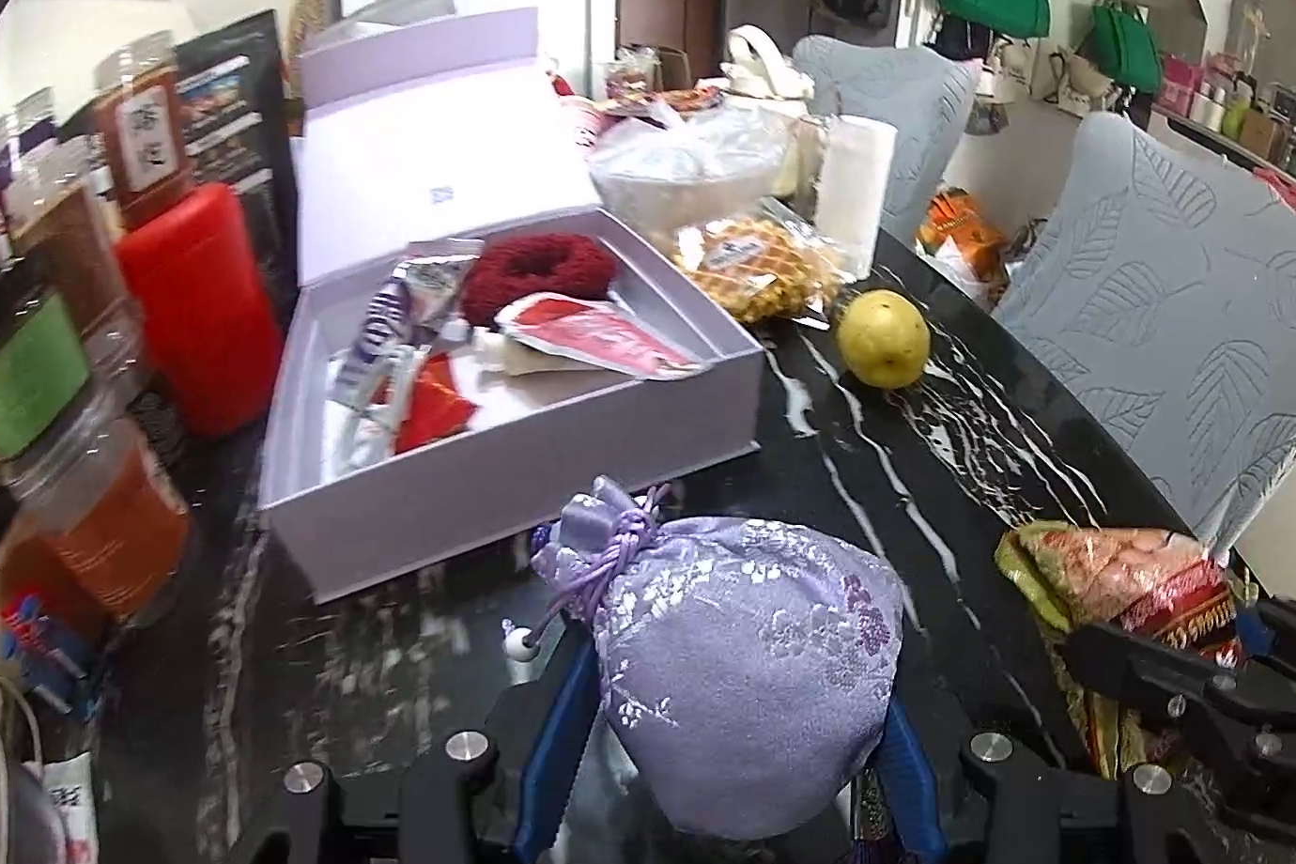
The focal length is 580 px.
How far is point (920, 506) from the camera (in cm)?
26.5
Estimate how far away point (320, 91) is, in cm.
32.1
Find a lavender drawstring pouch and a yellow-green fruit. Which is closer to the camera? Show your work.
Lavender drawstring pouch: pixel (748, 643), depth ≈ 9.0 cm
Yellow-green fruit: pixel (884, 333), depth ≈ 29.4 cm
Compare the depths: 9.0 < 29.4
Answer: lavender drawstring pouch
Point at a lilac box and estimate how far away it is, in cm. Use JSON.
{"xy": [435, 126], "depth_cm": 35.4}
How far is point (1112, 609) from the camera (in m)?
0.13
